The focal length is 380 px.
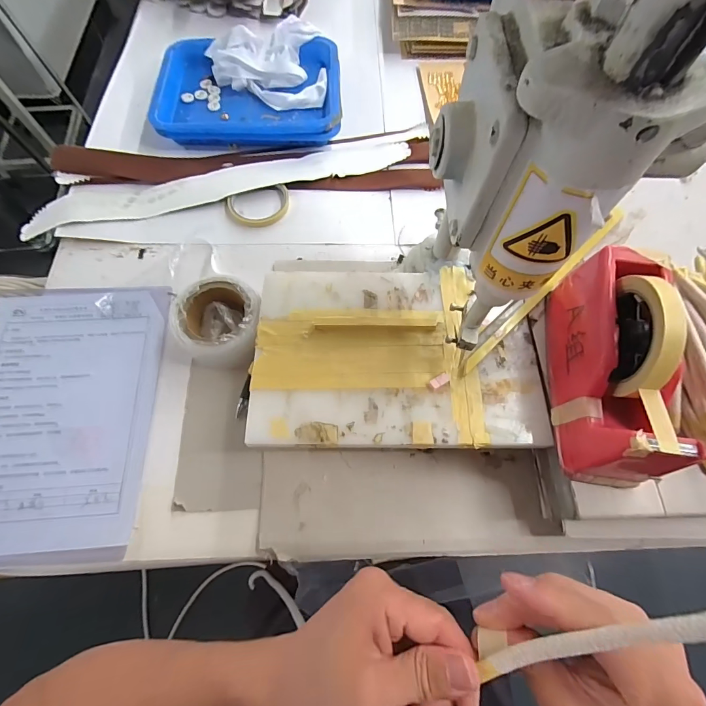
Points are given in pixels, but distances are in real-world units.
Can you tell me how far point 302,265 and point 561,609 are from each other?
17.20 inches

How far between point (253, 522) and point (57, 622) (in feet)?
4.28

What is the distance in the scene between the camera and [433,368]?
0.39 metres

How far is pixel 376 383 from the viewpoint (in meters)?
0.39

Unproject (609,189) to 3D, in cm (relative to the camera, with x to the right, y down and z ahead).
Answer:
(12.1, -7.7, 17.8)

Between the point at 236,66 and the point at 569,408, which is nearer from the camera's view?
the point at 569,408

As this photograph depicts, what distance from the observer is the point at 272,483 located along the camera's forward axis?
0.40 m

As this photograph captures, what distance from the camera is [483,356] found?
1.293 ft

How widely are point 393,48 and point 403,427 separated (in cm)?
68.1

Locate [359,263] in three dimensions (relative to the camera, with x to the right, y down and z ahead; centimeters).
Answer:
(0.8, -12.2, 51.3)

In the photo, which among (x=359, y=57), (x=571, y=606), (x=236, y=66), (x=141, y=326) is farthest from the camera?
(x=359, y=57)

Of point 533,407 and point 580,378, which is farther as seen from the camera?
point 533,407

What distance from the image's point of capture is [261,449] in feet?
1.35

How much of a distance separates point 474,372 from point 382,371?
0.10m

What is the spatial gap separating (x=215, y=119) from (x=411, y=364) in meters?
0.50

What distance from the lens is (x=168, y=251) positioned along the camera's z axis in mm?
515

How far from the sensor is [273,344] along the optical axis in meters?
0.40

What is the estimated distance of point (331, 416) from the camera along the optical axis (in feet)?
1.22

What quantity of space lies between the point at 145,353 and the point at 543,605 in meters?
0.45

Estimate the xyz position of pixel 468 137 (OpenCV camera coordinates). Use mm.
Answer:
(66, -122, 214)

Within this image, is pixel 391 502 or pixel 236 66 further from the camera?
pixel 236 66

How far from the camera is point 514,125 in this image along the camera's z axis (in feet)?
0.58

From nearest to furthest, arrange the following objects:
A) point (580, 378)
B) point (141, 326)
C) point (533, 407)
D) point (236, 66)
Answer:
point (580, 378) → point (533, 407) → point (141, 326) → point (236, 66)
